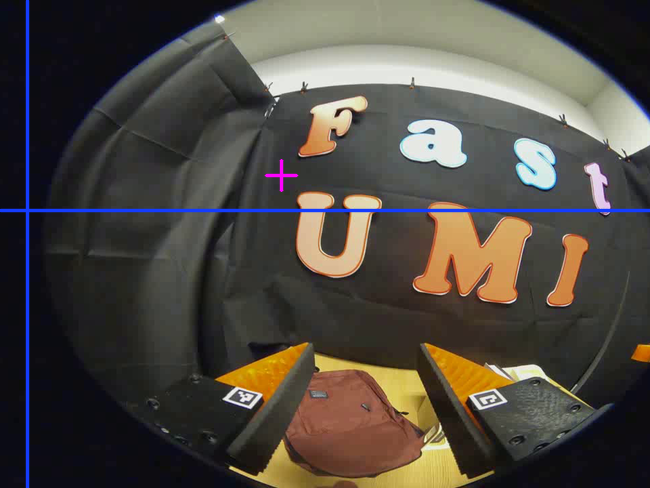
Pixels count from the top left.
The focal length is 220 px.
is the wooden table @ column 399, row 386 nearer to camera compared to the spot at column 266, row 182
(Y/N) Y
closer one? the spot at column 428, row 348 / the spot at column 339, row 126 spot at column 428, row 348
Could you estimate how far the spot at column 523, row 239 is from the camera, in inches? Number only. 18.4
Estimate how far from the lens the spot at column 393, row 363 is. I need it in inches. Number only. 26.6
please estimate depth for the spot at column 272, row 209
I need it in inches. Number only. 29.8
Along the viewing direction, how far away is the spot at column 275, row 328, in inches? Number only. 30.7
